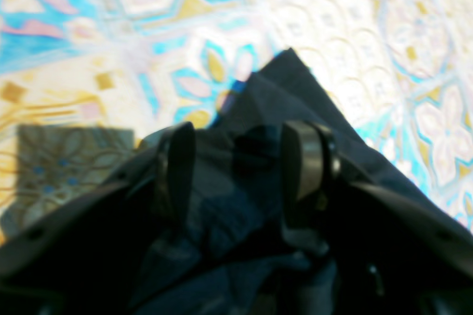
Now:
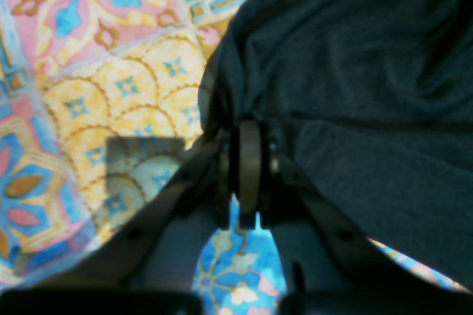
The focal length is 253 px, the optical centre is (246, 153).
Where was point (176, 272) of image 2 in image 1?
on the gripper
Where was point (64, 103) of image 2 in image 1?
out of view
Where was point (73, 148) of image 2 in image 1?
out of view
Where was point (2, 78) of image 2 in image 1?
out of view
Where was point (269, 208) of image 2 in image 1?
on the gripper
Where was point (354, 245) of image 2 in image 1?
on the gripper
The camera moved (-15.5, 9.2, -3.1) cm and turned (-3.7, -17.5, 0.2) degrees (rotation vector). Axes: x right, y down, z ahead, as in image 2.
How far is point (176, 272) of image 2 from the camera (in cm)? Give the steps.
In image 1: it moves with the camera, so can't triangulate
Depth ≈ 7.3 cm
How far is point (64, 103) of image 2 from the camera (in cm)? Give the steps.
In image 1: out of view, so can't triangulate
Depth ≈ 13.6 cm
